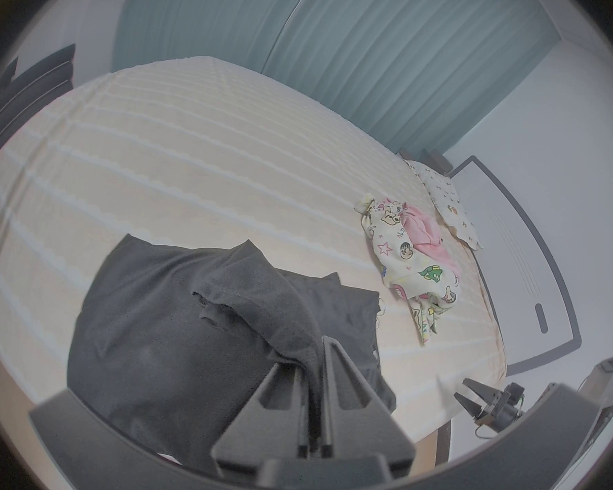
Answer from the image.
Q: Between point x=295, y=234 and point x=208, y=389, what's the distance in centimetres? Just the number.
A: 22.3
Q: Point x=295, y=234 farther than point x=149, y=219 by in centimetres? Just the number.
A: 10.1
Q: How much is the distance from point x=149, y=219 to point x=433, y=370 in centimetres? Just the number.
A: 54.0
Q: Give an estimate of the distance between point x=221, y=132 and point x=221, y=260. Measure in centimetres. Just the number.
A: 31.4
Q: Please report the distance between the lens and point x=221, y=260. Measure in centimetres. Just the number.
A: 16.3
